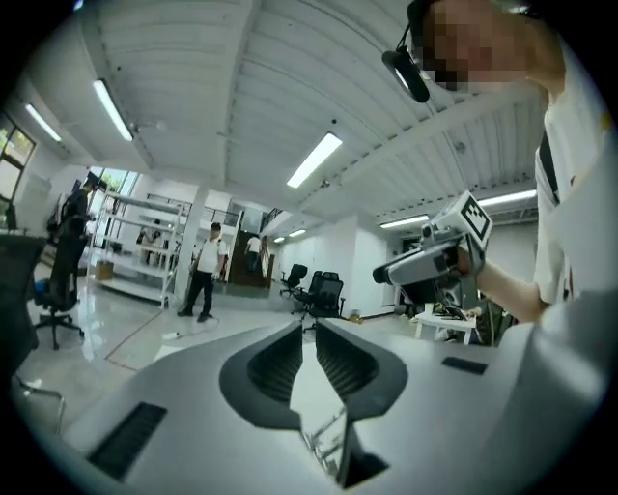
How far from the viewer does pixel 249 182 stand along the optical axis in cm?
307.2

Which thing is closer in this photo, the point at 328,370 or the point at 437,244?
the point at 328,370

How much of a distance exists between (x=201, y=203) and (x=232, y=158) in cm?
120.2

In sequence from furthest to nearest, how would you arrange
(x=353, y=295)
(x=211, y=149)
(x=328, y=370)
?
(x=353, y=295), (x=211, y=149), (x=328, y=370)

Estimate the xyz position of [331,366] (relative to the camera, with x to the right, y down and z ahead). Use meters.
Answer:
(0.015, 0.081, 0.082)

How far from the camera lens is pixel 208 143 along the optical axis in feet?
6.026

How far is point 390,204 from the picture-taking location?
10.716ft

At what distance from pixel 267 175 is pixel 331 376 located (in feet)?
10.812

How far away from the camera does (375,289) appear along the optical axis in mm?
3943

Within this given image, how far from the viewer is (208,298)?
2.141m

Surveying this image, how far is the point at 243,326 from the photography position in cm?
230.0

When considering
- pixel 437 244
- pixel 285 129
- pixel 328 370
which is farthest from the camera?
pixel 285 129

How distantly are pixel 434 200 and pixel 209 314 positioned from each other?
530.7 cm

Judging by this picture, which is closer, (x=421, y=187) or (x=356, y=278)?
(x=421, y=187)

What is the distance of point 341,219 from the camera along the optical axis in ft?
13.630

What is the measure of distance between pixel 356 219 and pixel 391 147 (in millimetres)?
2200

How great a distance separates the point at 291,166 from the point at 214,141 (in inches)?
55.38

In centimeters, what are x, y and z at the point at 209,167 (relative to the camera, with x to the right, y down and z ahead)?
(-211.2, -169.2, 247.3)

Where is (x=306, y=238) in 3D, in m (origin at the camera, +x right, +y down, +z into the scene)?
(-0.106, -0.347, 5.117)

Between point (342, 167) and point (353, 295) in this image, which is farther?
point (353, 295)

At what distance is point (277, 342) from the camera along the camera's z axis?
0.279 ft

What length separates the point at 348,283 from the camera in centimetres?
359.6

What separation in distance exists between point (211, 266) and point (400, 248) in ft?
18.372
